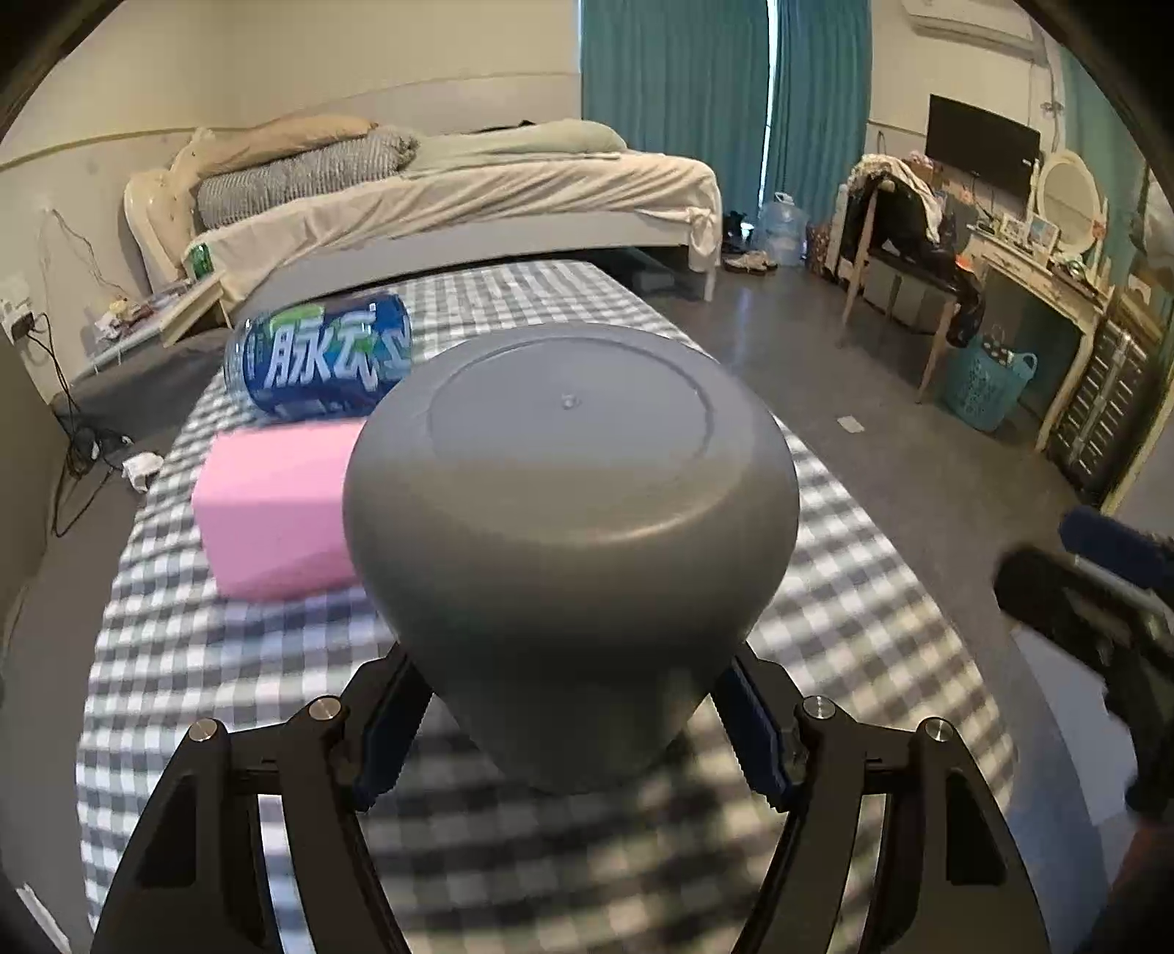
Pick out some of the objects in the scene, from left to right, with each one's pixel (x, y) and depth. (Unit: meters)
pink box: [267, 502]; 0.121 m
gray pillow: [332, 160]; 1.079 m
bed: [467, 206]; 1.215 m
large water jug: [780, 232]; 2.212 m
wooden chair: [902, 268]; 1.095 m

